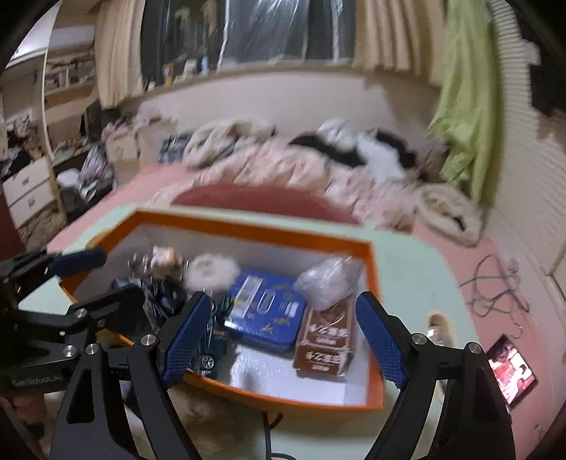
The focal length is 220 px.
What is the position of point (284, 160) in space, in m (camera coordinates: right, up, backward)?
(0.005, 0.208, -0.565)

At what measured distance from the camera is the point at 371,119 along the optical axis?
1.025m

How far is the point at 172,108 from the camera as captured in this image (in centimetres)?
123.5

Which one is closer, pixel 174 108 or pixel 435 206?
pixel 435 206

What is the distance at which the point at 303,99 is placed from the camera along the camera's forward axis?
1.062 metres

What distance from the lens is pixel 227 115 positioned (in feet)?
3.935

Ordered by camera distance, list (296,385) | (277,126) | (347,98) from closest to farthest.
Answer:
1. (296,385)
2. (347,98)
3. (277,126)

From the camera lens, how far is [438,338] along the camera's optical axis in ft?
0.506

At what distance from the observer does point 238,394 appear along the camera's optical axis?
3.53 inches

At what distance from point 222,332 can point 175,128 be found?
1623mm

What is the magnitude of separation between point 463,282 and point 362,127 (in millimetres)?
995

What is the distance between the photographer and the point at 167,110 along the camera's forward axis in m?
1.247

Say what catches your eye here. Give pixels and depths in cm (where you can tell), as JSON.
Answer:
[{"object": "clear bag", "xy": [329, 280]}, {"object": "toy car", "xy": [212, 354], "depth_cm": 13.5}, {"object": "brown box", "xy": [325, 340], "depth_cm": 13.6}, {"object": "lit tablet", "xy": [513, 372]}, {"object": "blue tin", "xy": [265, 315], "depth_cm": 15.9}]

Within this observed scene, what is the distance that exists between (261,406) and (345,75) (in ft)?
4.444

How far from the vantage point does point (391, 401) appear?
0.362ft

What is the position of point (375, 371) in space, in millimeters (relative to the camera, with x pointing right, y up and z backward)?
(48, -70, -90)

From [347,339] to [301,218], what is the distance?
0.736 ft

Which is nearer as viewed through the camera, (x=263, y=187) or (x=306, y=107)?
(x=263, y=187)
